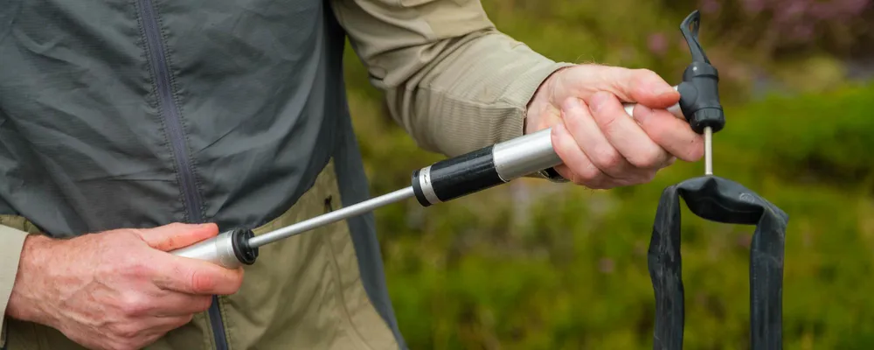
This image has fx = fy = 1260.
How long is the hand pump at (482,164) from one end to the other? No need to be exact.
approximately 332 millimeters
Any idea how wide the silver metal rod at (331,218) is? No need to be exact.
approximately 6 millimeters
Can you estimate how wide the black plastic lever at (699,83) actually is? No need to be exact.
approximately 23 millimeters
What's the camera depth reading for the silver metal rod at (331,218)? No need to be exact.
approximately 754 millimeters
Distance between the hand pump at (482,164) and the black rubber grip at (460,176) please
No need to be exact.
approximately 18 millimeters
Quick one: depth of the black plastic lever at (699,83)? No need to be exact.
approximately 708 millimeters
What distance is the black rubber grip at (460,176) from the camera at? No need to be exact.
approximately 758 millimeters
